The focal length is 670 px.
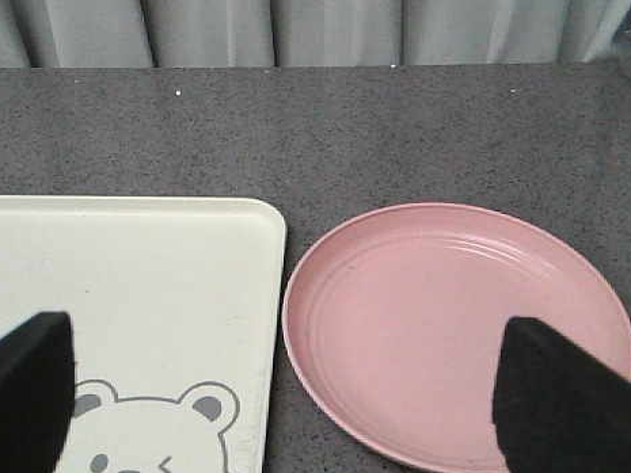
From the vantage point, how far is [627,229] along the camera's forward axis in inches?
19.57

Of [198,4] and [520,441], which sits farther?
[198,4]

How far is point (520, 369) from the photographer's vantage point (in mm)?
114

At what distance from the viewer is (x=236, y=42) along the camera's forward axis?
26.53 inches

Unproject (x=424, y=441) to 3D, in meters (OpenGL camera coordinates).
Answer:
(0.056, -0.107, -0.363)

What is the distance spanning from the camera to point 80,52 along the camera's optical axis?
68.2 centimetres

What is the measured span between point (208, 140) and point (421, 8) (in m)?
0.253

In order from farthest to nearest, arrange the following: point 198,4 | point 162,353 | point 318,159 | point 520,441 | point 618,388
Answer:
point 198,4 → point 318,159 → point 162,353 → point 520,441 → point 618,388

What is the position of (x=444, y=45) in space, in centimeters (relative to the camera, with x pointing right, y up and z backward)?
(13.2, 19.6, -68.4)

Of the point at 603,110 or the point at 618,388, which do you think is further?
the point at 603,110

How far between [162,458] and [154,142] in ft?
1.013

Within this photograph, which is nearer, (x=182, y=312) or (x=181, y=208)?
(x=182, y=312)

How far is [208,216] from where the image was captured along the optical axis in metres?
0.504

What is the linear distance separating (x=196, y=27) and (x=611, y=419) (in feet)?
2.145

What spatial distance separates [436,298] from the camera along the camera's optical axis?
441mm

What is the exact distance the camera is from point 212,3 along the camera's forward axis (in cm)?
65.5

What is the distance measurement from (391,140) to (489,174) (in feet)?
0.296

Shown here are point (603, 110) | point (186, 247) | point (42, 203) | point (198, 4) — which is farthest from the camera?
point (198, 4)

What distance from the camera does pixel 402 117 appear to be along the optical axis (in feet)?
2.020

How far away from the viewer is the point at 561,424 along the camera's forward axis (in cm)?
10.1

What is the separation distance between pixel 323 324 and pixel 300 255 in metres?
0.072

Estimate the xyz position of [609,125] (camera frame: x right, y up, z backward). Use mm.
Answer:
(257, 98, -597)

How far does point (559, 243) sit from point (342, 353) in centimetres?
16.0
